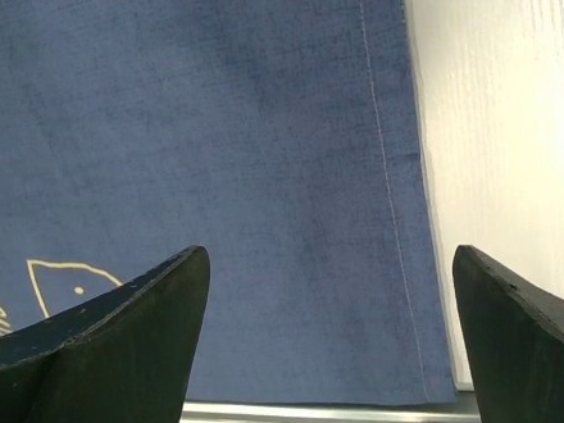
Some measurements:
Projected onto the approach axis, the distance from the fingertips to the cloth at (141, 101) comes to 15.9 centimeters.
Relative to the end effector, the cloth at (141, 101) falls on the left.
